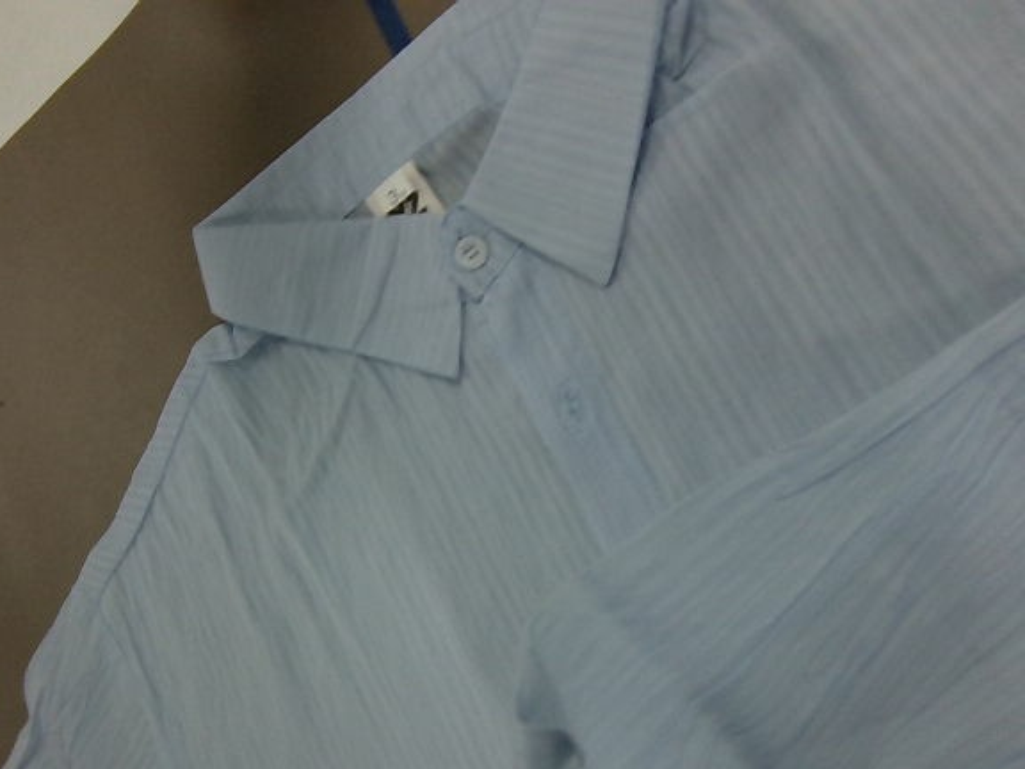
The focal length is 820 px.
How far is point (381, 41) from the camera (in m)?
0.323
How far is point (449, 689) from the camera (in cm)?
31.1
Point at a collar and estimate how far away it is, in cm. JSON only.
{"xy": [296, 271], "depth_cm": 34.1}
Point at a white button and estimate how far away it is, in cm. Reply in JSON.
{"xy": [468, 248], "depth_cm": 30.7}
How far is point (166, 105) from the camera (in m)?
0.374
